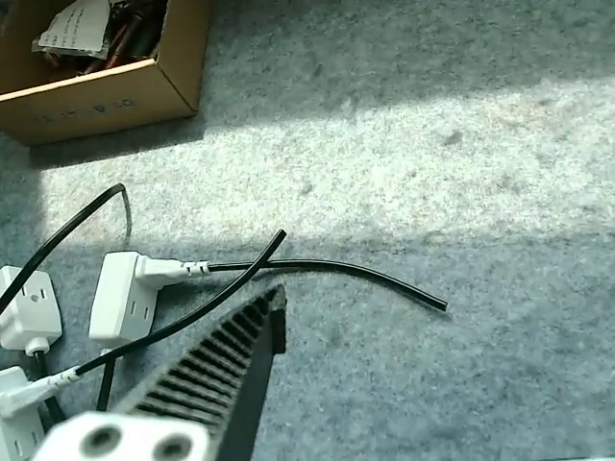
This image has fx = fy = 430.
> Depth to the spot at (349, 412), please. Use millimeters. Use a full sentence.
From where the picture was taken, the spot at (349, 412) is about 196 mm away.
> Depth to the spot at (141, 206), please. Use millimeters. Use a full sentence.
From where the picture was taken, the spot at (141, 206) is about 284 mm away.
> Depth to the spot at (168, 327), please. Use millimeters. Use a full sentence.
From where the picture was taken, the spot at (168, 327) is about 217 mm away.
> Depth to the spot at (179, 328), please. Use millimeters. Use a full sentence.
From where the picture was taken, the spot at (179, 328) is about 218 mm away.
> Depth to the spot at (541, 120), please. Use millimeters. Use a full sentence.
From where the picture was taken, the spot at (541, 120) is about 228 mm away.
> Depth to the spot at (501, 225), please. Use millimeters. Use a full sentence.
From where the picture was taken, the spot at (501, 225) is about 212 mm away.
